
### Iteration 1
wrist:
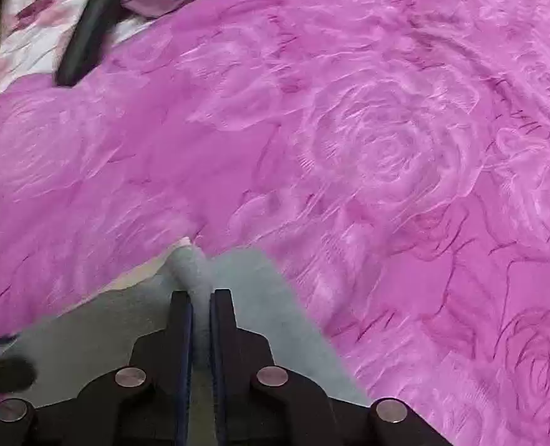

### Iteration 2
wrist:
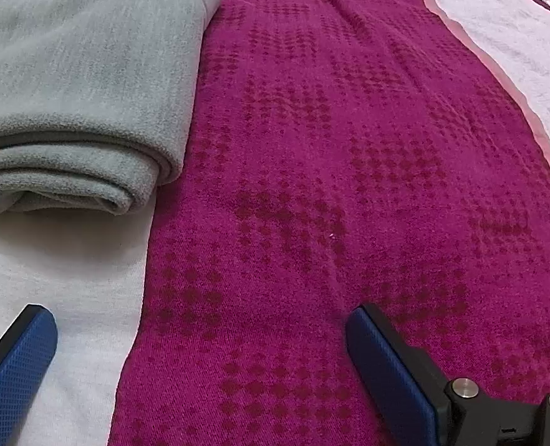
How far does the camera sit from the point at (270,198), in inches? 5.0in or so.
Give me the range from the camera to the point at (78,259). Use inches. Its depth is about 4.2in.
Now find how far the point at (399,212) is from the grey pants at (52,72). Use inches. Approximately 5.2in.
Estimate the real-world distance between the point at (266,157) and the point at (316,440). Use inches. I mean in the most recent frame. They're about 3.8in apart.
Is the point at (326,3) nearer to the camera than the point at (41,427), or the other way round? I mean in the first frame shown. The point at (41,427) is closest.
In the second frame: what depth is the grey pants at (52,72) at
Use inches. Maybe 4.4in.
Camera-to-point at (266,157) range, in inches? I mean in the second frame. Looks like 5.4in.
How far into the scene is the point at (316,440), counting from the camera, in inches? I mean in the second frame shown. 3.4in.
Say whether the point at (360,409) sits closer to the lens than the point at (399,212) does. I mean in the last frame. yes
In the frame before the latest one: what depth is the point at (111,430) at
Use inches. Estimated at 2.3in.
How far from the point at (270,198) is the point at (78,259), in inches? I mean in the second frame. ~2.6in
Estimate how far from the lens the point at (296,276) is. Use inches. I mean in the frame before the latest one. Roughly 6.5in.
